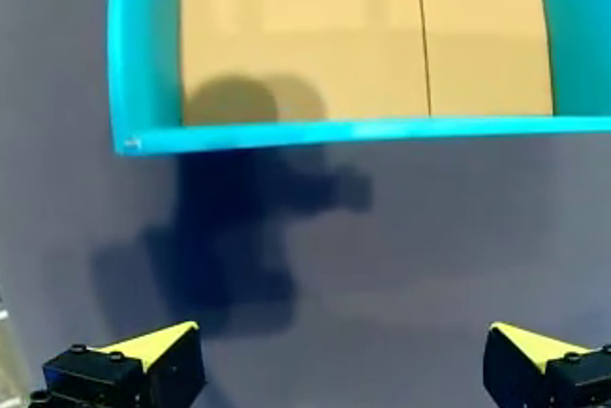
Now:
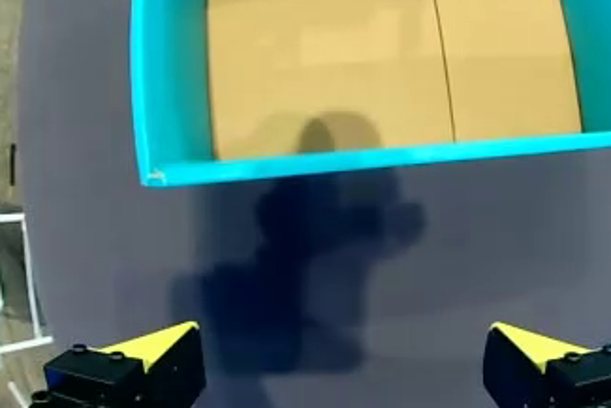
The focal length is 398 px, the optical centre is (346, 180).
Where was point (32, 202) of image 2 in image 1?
out of view
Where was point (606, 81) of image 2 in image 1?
[582, 68]
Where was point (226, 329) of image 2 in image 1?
[185, 301]
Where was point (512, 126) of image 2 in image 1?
[486, 105]
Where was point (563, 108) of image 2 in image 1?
[538, 90]
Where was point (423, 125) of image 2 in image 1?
[400, 99]
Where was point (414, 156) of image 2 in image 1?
[407, 132]
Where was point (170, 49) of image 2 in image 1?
[146, 8]
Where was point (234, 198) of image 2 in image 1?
[202, 168]
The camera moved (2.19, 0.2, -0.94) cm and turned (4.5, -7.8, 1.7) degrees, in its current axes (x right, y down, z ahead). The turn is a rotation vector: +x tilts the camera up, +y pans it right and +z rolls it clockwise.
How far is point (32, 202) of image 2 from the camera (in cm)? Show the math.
Same point in image 1: out of view, so can't triangulate
Depth by eye ≈ 32.7 cm
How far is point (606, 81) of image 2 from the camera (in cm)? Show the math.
Same point in image 1: (582, 68)
Lens distortion: too large to triangulate
Depth by eye ≈ 30.2 cm
